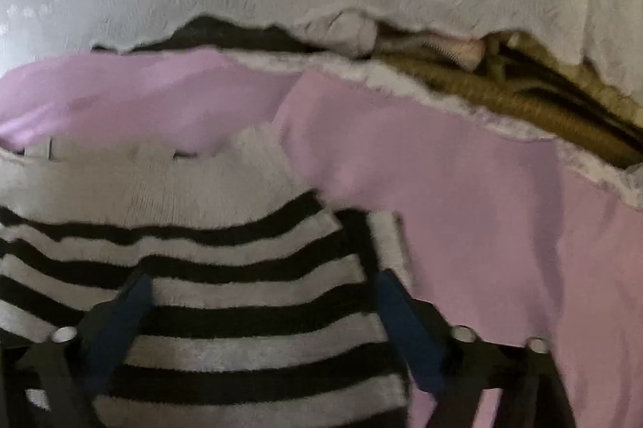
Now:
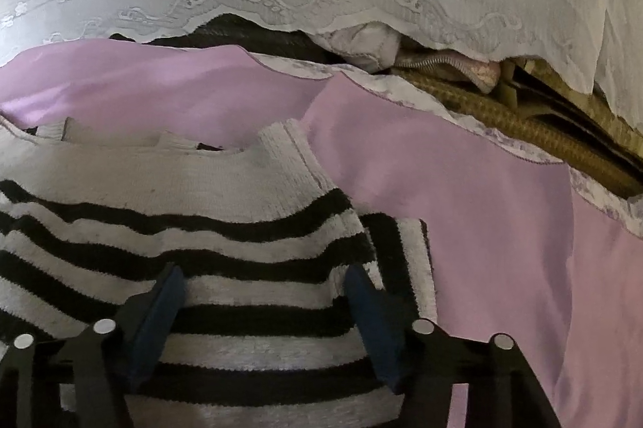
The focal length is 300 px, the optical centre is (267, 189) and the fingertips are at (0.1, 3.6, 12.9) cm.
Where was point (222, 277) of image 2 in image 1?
[193, 282]
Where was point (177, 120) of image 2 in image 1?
[157, 129]
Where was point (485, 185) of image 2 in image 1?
[468, 169]
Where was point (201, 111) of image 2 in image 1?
[180, 118]
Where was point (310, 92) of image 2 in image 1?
[283, 89]
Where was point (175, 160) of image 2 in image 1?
[151, 171]
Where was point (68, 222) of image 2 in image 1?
[56, 241]
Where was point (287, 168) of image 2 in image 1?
[260, 170]
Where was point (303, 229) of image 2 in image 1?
[276, 231]
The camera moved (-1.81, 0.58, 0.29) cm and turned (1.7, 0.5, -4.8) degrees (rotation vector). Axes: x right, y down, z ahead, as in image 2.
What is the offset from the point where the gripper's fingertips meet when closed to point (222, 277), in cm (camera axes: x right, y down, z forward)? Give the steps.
In image 1: (193, 282)
Lens distortion: too large to triangulate
Estimated depth ≈ 12.3 cm
Right of the camera ≈ -1.9 cm
Down from the camera ≈ 3.8 cm
Offset = (right, down, depth) - fingertips = (-1.9, 3.8, 12.3) - (0.1, 3.6, 12.9) = (-2.0, 0.2, -0.6) cm
If I closed now, would that point be between the fingertips? maybe
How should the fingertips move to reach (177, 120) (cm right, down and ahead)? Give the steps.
In image 1: (157, 129)
Lens distortion: too large to triangulate
Estimated depth ≈ 23.5 cm
Right of the camera ≈ -7.5 cm
Down from the camera ≈ -5.7 cm
Offset = (right, down, depth) - fingertips = (-7.5, -5.7, 23.5) - (0.1, 3.6, 12.9) = (-7.6, -9.3, 10.6) cm
If I closed now, would that point be between the fingertips? no
